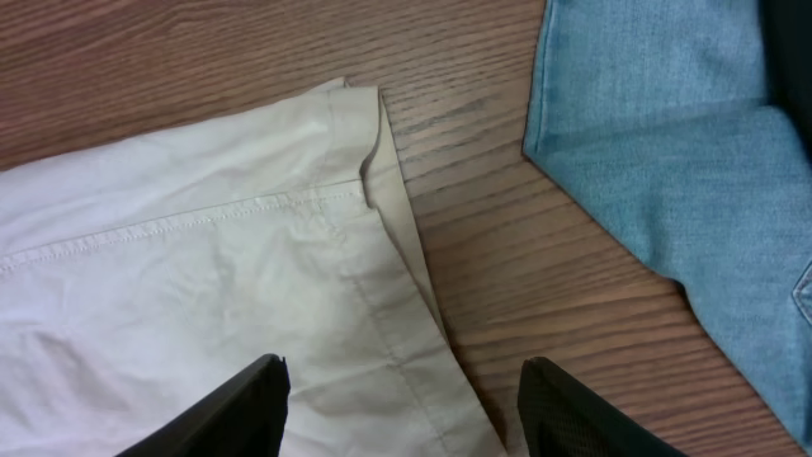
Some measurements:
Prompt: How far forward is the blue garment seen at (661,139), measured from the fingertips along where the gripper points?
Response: 0.135 metres along the approach axis.

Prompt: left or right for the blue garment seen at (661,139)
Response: Right, no doubt.

